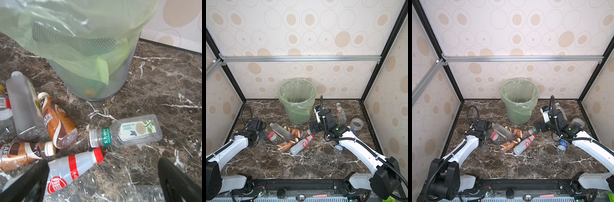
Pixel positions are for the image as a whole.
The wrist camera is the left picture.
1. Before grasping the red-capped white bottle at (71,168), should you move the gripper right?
No.
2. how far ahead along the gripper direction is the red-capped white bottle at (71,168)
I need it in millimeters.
93 mm from the fingertips.
